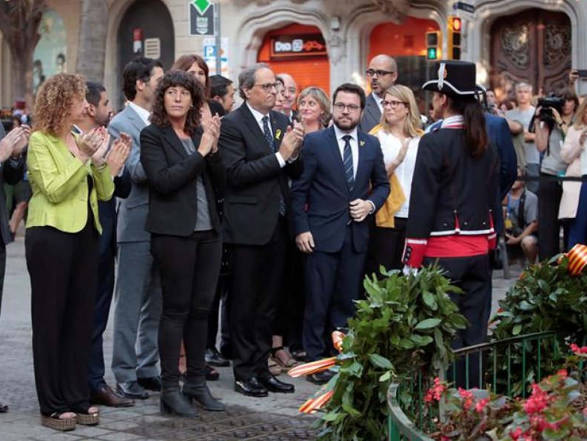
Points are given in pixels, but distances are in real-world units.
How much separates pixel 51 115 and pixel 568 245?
7462 mm

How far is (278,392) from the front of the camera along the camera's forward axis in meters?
8.42

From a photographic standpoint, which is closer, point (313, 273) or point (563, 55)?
point (313, 273)

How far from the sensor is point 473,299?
281 inches

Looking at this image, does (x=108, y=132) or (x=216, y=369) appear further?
(x=216, y=369)

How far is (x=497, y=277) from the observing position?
14.5 meters

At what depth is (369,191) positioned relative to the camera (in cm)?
925

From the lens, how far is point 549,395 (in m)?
3.84

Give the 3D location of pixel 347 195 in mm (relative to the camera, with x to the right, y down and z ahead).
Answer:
(386, -181, 9081)

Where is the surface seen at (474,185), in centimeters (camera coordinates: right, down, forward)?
(102, -20, 717)

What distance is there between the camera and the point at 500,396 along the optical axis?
4416mm

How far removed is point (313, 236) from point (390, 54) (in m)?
20.6

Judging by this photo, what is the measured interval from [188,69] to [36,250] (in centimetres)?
229

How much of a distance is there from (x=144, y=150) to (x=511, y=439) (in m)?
4.25

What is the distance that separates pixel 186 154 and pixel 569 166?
6649 mm

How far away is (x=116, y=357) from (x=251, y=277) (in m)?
1.02

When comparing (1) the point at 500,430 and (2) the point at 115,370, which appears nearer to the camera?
(1) the point at 500,430

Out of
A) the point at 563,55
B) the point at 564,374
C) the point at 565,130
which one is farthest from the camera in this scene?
the point at 563,55

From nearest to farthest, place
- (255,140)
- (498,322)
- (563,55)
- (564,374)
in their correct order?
(564,374)
(498,322)
(255,140)
(563,55)

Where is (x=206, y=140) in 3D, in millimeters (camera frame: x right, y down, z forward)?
(-518, -476, 7578)

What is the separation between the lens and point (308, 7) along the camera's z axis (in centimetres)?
2964

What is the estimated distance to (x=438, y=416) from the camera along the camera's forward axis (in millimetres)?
4805

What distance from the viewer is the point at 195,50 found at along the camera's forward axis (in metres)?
31.4
